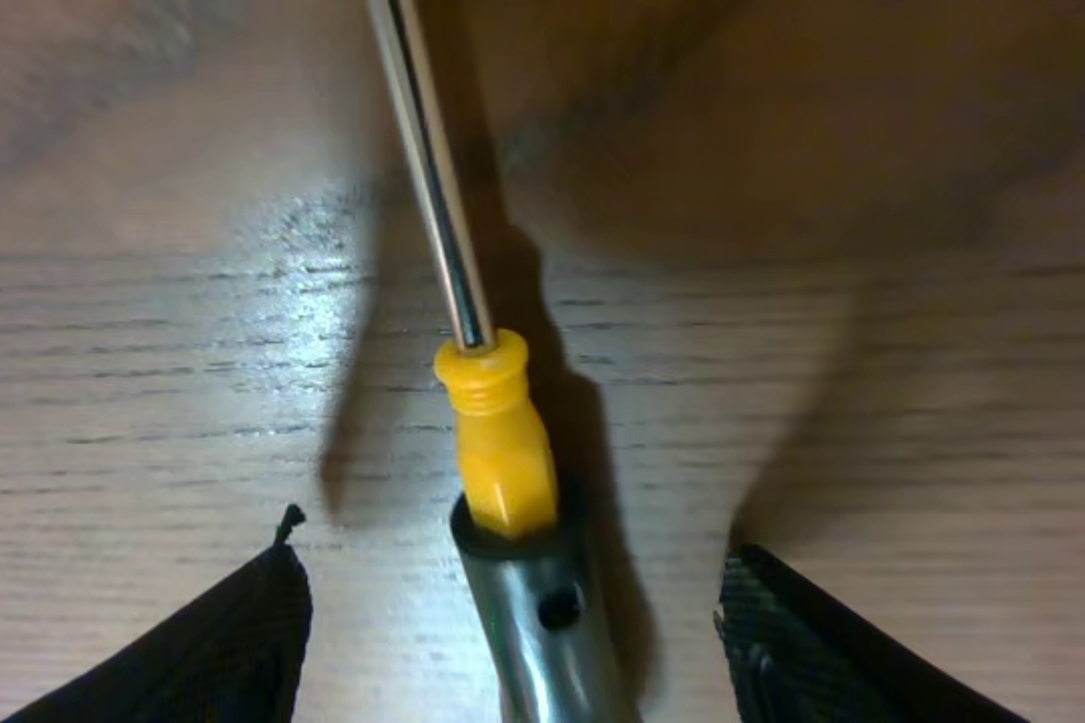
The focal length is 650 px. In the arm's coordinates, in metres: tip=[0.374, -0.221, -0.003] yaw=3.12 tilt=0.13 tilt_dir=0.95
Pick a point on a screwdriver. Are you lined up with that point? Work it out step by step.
Screwdriver: at (519, 521)
Going straight down, the gripper lands at: (509, 598)
Gap right in the image ≈ 0.002 m
Gap up in the image ≈ 0.022 m
Image right, in the arm's axes = (cos(yaw), sin(yaw)) = (cos(3.12), sin(3.12)) = (-1.000, 0.022)
Image up, in the arm's axes = (-sin(yaw), cos(yaw)) = (-0.022, -1.000)
Move = gap right × image right + gap up × image up = 0.002 × (-1.000, 0.022) + 0.022 × (-0.022, -1.000) = (-0.002, -0.022) m
New position = tip + move = (0.374, -0.221) + (-0.002, -0.022) = (0.372, -0.243) m
Length of the move = √((-0.002)² + (-0.022)²) = 0.022 m
Lined up (within 0.02 m)? 0.022 ≥ 0.02, so no
